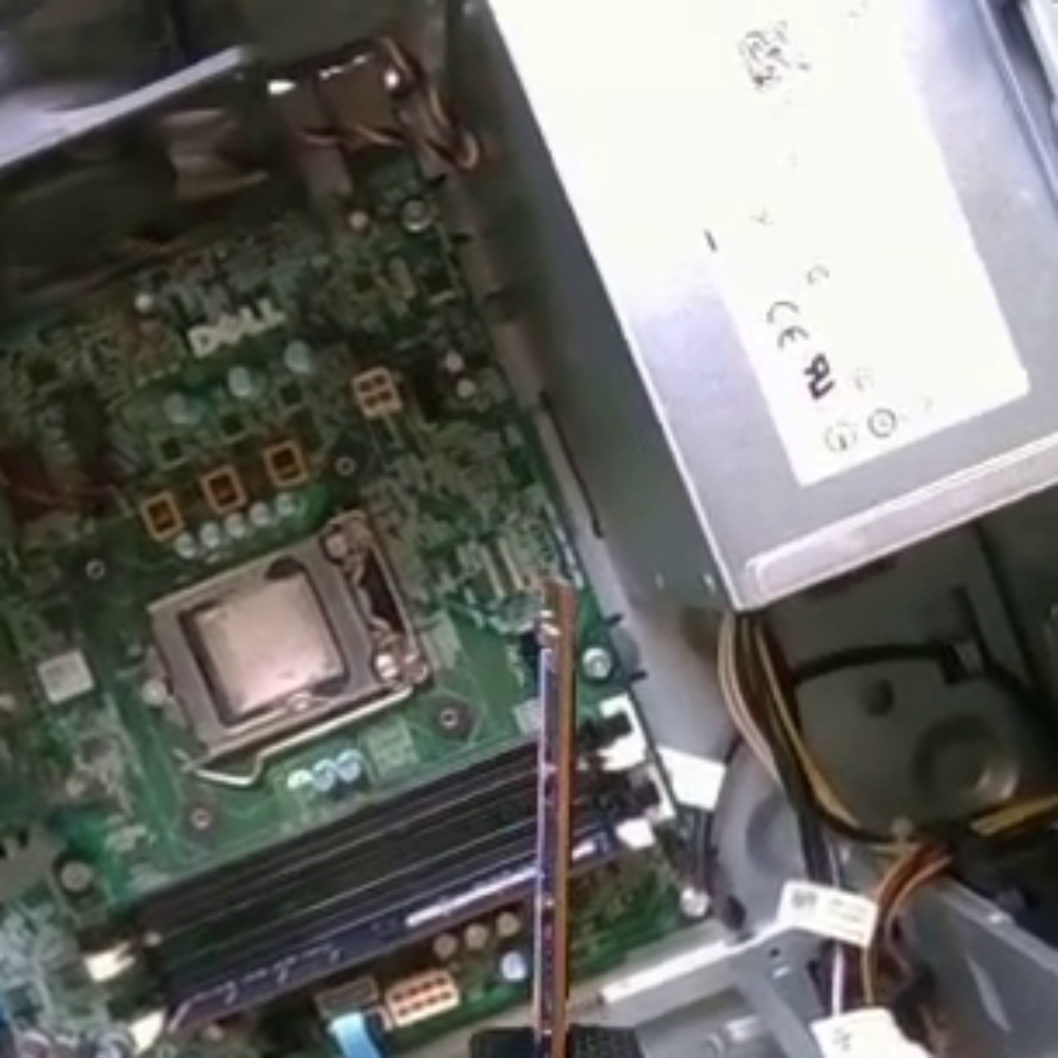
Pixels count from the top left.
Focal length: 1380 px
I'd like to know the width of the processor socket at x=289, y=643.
Probably around 6.6cm.
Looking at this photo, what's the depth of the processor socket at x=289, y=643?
About 37.6cm from the camera.
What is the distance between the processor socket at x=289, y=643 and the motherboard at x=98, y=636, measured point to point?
They're about 5.4cm apart.
